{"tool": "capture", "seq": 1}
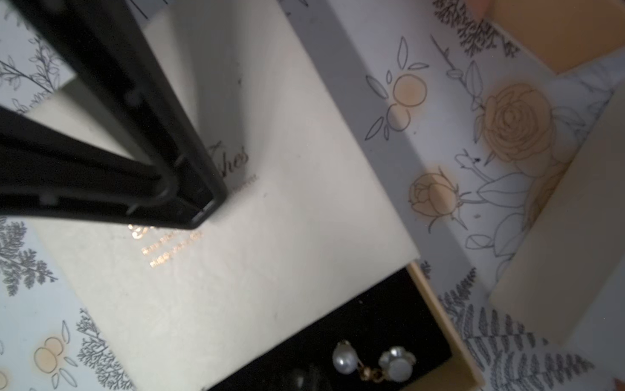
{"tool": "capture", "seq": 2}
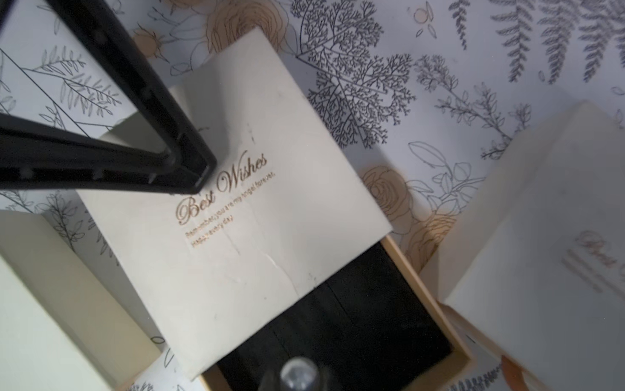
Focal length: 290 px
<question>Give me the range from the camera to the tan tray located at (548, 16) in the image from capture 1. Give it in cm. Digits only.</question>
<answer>9.9</answer>
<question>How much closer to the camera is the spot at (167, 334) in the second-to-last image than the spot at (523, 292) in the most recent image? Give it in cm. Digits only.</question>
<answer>2.8</answer>
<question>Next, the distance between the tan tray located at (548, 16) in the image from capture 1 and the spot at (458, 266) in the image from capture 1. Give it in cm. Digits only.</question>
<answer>8.3</answer>
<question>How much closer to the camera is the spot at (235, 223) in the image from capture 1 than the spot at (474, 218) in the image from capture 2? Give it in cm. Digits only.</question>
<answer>5.1</answer>
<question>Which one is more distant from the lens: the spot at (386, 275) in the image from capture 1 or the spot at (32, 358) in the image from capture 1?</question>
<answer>spot at (32, 358) in the image from capture 1</answer>
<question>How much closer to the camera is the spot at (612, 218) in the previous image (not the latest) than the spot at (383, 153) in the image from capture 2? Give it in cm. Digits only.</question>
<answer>5.8</answer>
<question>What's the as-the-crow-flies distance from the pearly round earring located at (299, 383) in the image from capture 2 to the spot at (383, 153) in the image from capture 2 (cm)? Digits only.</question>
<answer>10.7</answer>
